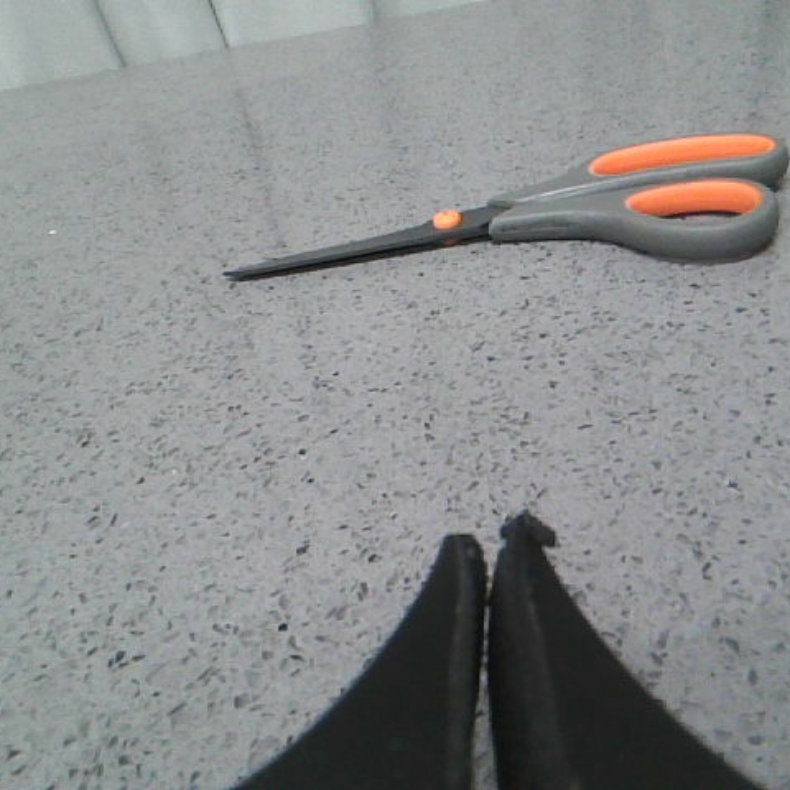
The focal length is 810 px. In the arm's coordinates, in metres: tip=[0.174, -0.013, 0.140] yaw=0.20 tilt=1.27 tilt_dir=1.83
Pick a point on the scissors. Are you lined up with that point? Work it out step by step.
Scissors: at (588, 193)
Going straight down, the gripper lands at: (520, 732)
Gap right in the picture ≈ 0.031 m
Gap up in the picture ≈ 0.195 m
Picture right, in the arm's axes = (cos(yaw), sin(yaw)) = (cos(0.20), sin(0.20)) = (0.980, 0.199)
Picture up, in the arm's axes = (-sin(yaw), cos(yaw)) = (-0.199, 0.980)
Move = gap right · picture right + gap up · picture up = 0.031 · (0.980, 0.199) + 0.195 · (-0.199, 0.980) = (-0.008, 0.197) m
New position = tip + move = (0.174, -0.013) + (-0.008, 0.197) = (0.166, 0.184) m
Distance to move = √((-0.008)² + 0.197²) = 0.197 m
Lined up (within 0.02 m)? 0.197 ≥ 0.02, so no
